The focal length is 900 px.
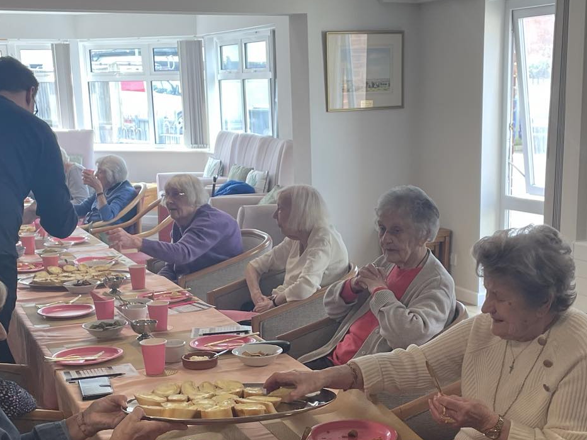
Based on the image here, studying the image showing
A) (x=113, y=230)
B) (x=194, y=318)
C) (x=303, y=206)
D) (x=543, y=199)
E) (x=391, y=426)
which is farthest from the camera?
(x=543, y=199)

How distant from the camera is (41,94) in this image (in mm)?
12382

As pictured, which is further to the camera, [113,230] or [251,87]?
[251,87]

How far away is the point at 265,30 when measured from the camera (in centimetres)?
981

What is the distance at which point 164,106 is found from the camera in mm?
12100

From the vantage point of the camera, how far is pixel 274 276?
14.7ft

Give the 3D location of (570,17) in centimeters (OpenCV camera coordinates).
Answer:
(172, -124, 569)

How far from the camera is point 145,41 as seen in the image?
1198cm

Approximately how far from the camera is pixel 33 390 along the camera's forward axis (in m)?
3.42

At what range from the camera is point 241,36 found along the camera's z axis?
10367 mm

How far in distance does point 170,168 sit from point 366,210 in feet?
15.8

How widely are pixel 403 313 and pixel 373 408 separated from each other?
2.10 feet

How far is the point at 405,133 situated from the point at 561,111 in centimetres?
193

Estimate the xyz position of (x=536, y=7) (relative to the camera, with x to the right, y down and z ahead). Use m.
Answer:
(1.70, -1.47, 6.45)

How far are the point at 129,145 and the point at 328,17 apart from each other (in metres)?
5.54

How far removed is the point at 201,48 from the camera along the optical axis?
11.4m

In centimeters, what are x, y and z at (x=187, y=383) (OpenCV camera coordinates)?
(-27, 42, 231)

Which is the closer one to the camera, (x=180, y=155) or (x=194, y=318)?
(x=194, y=318)

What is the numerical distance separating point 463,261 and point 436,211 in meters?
4.00

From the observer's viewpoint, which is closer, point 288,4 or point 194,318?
point 194,318

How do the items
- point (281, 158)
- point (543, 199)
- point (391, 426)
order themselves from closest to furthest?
point (391, 426), point (543, 199), point (281, 158)

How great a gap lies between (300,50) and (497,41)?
158 cm

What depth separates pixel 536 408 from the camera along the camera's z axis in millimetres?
2215
